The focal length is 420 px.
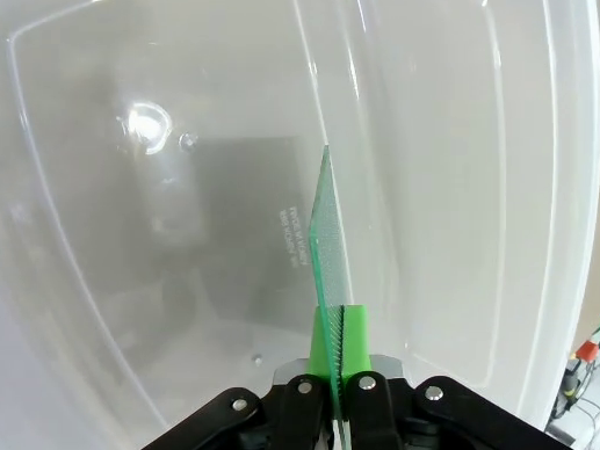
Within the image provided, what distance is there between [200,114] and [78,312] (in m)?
0.10

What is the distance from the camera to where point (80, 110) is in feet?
0.44

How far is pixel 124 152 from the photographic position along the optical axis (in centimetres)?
14.7

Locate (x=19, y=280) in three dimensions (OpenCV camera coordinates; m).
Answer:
(-0.111, 0.022, 0.140)

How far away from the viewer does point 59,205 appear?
141mm

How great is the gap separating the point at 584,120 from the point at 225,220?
0.14 m

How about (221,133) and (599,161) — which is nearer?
(599,161)

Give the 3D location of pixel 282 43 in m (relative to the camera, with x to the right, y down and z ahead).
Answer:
(-0.007, -0.075, 0.162)

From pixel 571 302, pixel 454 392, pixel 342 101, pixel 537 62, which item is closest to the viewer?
pixel 454 392

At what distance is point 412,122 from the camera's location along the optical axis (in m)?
0.18

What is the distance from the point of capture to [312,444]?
0.09m

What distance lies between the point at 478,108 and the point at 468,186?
3.6cm

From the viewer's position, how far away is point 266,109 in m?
0.17

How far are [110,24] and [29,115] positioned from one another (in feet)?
0.14

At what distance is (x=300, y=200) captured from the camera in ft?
0.62

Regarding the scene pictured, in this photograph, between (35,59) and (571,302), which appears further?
(571,302)

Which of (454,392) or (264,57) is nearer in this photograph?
(454,392)

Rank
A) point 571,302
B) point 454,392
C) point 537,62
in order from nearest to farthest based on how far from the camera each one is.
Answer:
point 454,392
point 537,62
point 571,302

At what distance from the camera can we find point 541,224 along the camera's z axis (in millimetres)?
144

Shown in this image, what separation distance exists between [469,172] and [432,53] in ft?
0.17

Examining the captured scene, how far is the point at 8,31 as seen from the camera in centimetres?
11.3

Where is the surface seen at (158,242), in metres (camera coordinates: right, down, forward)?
(-0.057, 0.007, 0.164)
